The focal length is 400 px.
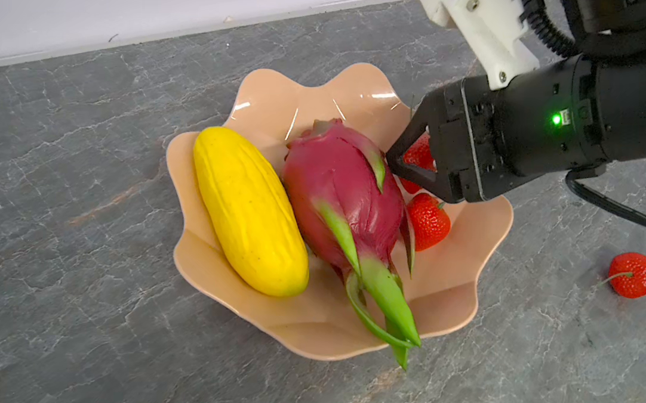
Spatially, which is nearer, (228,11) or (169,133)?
(169,133)

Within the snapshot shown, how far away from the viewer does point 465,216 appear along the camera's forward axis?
32.2 centimetres

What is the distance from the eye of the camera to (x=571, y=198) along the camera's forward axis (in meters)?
0.394

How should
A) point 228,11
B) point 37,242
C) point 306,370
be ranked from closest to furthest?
point 306,370 < point 37,242 < point 228,11

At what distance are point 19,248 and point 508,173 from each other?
35.9 cm

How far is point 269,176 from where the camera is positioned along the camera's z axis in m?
0.293

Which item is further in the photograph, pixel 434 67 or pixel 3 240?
pixel 434 67

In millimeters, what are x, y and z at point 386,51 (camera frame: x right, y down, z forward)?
(81, -168, 506)

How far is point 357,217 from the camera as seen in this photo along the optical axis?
0.272 metres

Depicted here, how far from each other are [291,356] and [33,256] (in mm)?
208

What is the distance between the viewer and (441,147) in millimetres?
243

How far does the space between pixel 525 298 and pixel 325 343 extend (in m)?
0.195

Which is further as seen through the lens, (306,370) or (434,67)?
(434,67)

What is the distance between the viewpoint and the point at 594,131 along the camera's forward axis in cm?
19.0

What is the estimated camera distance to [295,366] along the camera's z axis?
0.953 feet

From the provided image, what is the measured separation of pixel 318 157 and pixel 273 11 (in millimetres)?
311

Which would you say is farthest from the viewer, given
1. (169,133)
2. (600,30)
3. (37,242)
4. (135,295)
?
(169,133)

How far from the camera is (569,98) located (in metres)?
0.192

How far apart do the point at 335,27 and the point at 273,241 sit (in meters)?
0.343

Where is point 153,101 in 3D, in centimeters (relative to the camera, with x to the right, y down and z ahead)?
(-16.2, -8.8, 43.3)

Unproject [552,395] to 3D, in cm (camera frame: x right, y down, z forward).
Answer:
(18.0, 14.2, 28.1)

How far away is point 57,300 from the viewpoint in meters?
0.315

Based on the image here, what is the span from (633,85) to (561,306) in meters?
0.218
